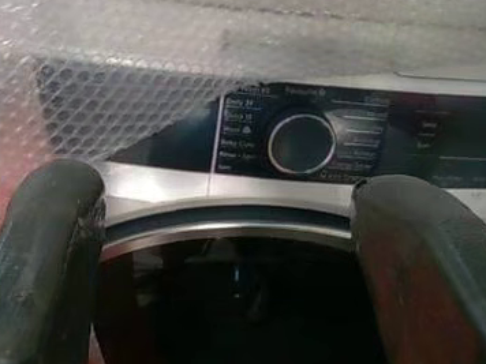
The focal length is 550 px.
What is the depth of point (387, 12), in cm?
31.5
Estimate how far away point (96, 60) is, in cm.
33.1
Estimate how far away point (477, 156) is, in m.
0.426
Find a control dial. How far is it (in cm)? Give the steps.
Pixel: (302, 143)
Edges: (268, 145), (335, 145)
Size in pixels = 335 - 268 = 67 px
Real size ≈ 4.9 cm
Depth = focal length × real size / size in pixels = 550 × 4.9 / 67 = 40.2 cm
